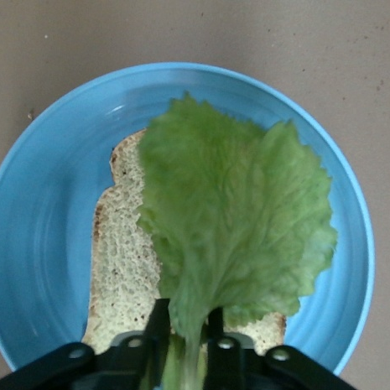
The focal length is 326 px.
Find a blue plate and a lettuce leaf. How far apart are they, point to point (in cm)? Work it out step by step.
Blue plate: pixel (34, 252), depth ≈ 17.1 cm
Lettuce leaf: pixel (236, 227), depth ≈ 13.2 cm
Gap across the image ≈ 10.5 cm
Depth gap = 17.1 - 13.2 = 3.9 cm
Total distance = √(gap across the image² + depth gap²) = √(10.5² + 3.9²) = 11.2 cm
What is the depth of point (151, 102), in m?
0.17
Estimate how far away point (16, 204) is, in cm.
16.2
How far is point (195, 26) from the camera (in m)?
0.18
